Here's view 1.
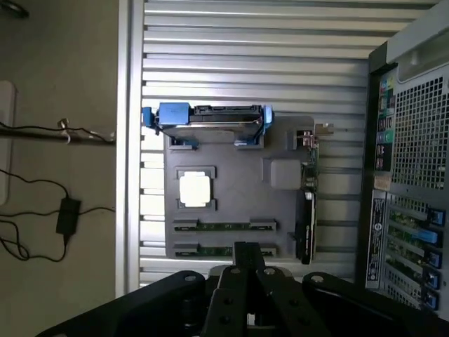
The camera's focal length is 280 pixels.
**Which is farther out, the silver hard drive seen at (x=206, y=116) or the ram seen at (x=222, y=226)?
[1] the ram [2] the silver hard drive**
[1] the ram

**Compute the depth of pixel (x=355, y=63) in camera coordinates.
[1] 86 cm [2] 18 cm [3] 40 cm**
[3] 40 cm

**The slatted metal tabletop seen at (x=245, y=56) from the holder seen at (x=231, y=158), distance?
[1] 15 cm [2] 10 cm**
[1] 15 cm

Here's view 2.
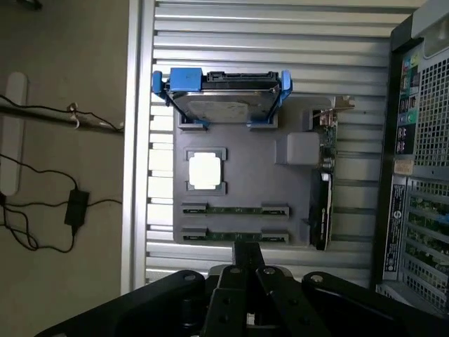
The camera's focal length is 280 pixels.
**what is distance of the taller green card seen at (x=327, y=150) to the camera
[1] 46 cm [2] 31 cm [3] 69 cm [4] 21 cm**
[2] 31 cm

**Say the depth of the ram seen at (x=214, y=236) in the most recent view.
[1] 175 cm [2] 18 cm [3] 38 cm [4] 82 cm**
[3] 38 cm

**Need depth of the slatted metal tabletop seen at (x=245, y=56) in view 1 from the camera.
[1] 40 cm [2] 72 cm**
[1] 40 cm

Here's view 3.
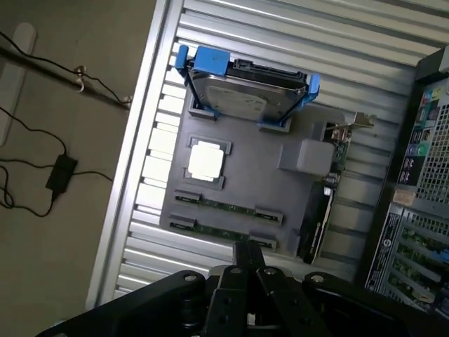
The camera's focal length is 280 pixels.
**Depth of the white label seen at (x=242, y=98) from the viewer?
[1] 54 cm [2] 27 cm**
[2] 27 cm

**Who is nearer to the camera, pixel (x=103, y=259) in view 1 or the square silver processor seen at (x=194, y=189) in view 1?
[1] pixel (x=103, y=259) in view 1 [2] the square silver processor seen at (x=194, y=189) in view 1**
[2] the square silver processor seen at (x=194, y=189) in view 1

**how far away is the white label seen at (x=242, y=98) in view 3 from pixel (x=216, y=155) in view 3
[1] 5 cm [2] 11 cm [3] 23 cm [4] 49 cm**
[2] 11 cm

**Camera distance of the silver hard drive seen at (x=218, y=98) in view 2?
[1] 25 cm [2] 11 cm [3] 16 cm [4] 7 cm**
[1] 25 cm

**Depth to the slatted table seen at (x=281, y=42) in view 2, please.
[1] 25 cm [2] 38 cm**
[2] 38 cm

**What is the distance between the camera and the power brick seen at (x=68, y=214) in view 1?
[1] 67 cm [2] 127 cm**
[2] 127 cm

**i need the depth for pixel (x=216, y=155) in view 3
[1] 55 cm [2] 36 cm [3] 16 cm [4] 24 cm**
[2] 36 cm

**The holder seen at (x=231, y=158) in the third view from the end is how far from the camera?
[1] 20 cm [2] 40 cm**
[2] 40 cm

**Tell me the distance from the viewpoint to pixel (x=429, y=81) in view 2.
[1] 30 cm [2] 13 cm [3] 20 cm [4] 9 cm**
[1] 30 cm

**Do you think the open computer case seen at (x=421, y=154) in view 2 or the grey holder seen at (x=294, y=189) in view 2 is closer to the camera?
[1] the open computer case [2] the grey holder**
[1] the open computer case

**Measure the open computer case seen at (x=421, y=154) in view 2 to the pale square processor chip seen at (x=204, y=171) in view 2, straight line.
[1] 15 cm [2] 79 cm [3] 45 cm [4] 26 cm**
[4] 26 cm

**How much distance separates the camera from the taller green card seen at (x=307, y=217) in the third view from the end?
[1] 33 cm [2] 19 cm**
[1] 33 cm

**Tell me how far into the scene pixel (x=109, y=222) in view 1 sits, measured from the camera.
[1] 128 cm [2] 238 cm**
[1] 128 cm

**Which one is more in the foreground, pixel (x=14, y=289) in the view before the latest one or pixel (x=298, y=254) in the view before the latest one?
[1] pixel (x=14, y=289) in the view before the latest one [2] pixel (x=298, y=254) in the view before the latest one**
[2] pixel (x=298, y=254) in the view before the latest one

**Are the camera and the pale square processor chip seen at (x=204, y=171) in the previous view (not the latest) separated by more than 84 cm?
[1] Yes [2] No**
[2] No

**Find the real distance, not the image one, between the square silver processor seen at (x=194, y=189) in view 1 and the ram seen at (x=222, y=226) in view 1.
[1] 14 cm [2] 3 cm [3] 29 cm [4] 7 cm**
[4] 7 cm

